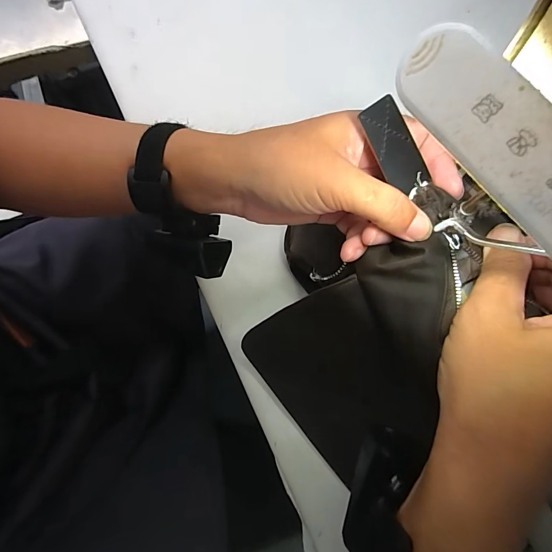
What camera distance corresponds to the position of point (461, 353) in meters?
0.16

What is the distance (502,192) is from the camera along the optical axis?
9.8cm

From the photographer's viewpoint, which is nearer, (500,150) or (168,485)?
(500,150)

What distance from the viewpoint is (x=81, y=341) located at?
0.45 meters

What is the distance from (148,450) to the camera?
466 mm

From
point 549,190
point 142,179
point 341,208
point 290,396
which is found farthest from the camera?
point 290,396

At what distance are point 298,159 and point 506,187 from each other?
114 millimetres

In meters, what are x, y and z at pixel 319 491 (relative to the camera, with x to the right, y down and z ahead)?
(0.036, 0.181, 0.297)

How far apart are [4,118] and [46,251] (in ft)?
0.72

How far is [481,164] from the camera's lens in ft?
0.32

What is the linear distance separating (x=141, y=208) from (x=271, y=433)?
0.22 metres

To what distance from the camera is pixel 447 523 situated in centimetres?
13.8

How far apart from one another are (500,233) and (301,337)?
0.15 metres

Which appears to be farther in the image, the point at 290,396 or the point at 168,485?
the point at 168,485

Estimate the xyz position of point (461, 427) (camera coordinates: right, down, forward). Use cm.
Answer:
(7.7, 6.3, 14.7)

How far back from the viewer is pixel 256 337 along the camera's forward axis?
0.958ft

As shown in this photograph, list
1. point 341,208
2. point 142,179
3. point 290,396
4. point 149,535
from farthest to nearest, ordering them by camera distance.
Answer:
point 149,535
point 290,396
point 142,179
point 341,208

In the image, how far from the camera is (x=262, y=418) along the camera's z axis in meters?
0.32

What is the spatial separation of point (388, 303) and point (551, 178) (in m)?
0.13

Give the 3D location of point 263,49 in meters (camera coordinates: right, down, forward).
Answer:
(-0.016, -0.289, 0.448)

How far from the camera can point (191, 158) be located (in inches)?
8.34

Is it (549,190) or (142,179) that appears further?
(142,179)
